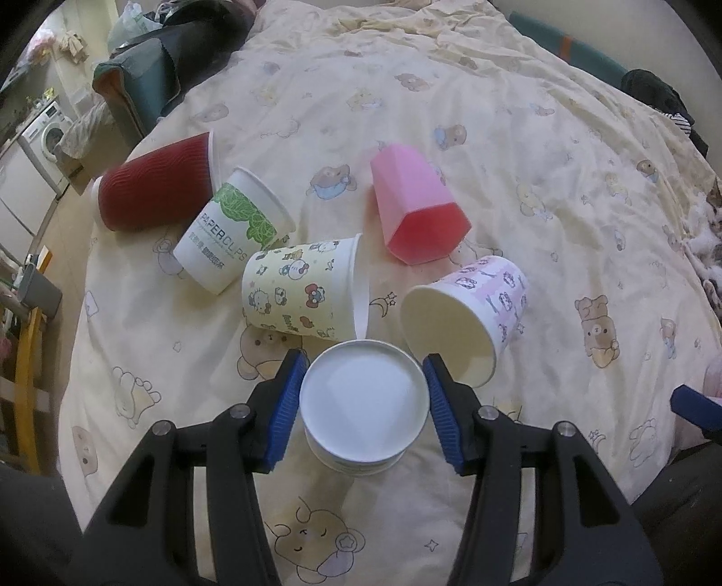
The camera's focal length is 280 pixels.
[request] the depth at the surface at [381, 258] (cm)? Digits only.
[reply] 22.0
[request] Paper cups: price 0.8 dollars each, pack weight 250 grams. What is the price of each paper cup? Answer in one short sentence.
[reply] Each paper cup costs 0.8 dollars.
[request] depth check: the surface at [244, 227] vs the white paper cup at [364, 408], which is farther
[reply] surface at [244, 227]
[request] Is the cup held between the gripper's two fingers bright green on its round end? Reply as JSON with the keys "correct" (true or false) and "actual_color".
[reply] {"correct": false, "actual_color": "white"}
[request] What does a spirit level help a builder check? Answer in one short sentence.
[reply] A spirit level helps check whether a surface is perfectly horizontal or vertical.
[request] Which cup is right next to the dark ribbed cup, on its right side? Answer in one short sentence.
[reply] The white cup with a green design is right next to the ribbed cup.
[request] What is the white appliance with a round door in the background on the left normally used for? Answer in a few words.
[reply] Washing clothes
